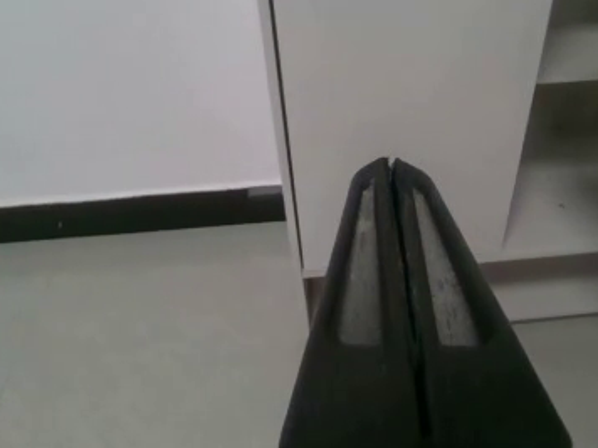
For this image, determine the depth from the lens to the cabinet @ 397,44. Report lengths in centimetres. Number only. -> 47.2
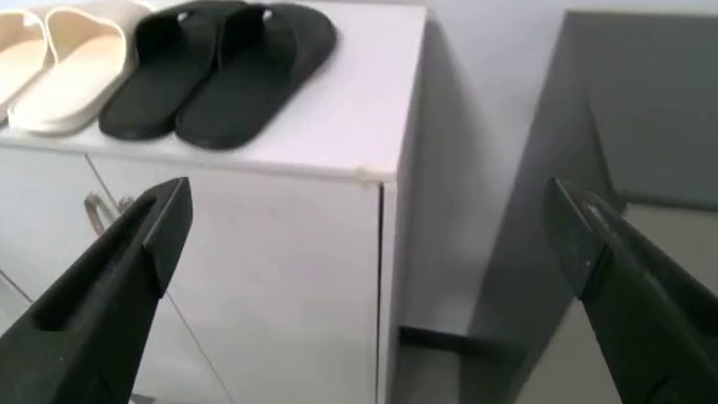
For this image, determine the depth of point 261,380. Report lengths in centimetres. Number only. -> 73.9
